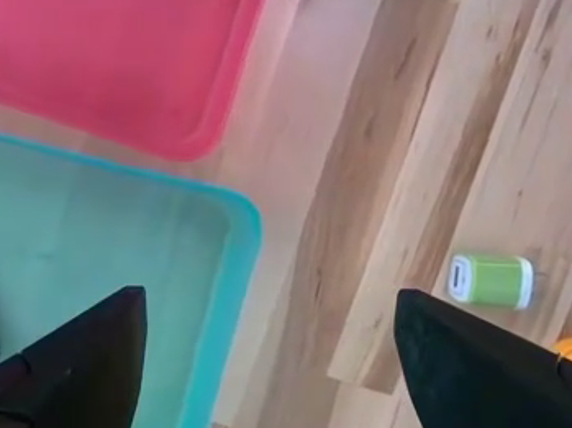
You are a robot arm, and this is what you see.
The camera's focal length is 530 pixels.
Say the green charger is blown rightward. Does it drift toward the edge or the middle of the image? the edge
Scanning this image left to right, as in English, would you reach the green charger before or after the centre? after
